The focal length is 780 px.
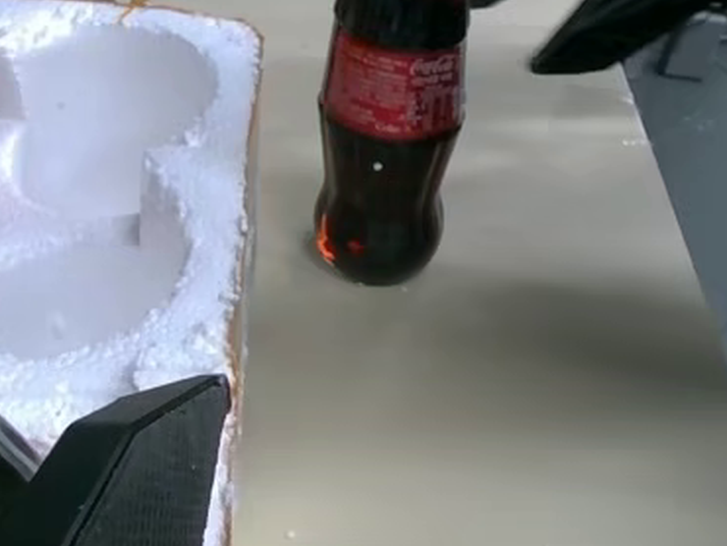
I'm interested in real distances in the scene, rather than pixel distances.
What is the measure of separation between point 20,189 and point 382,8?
12.9cm

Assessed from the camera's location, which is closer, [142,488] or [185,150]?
[142,488]

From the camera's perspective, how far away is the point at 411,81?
0.891 ft

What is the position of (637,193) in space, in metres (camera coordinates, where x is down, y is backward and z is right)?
(-0.042, -0.404, 0.144)

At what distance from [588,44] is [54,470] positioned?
0.220m

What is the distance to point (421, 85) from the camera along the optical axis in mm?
273

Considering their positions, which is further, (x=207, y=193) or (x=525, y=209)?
(x=525, y=209)

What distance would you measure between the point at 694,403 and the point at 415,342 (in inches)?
4.56

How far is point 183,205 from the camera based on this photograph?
21.2 cm

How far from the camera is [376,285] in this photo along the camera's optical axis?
33.2 centimetres

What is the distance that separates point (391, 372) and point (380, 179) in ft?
0.242

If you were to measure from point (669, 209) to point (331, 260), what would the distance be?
0.186 metres

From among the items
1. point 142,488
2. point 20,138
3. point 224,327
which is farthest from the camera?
point 20,138

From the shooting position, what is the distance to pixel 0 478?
0.373 feet

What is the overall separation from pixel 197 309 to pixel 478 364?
151mm

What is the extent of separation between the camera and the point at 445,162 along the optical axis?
30.8 cm

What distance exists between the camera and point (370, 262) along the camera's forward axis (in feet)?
1.061

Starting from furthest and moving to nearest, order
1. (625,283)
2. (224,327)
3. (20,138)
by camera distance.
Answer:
(625,283)
(20,138)
(224,327)

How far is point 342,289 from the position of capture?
33.1 centimetres

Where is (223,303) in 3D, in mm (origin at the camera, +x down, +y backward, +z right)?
(7, -187, -33)

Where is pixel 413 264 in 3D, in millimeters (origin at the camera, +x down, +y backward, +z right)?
(-3, -332, 22)

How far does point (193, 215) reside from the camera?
0.210 m
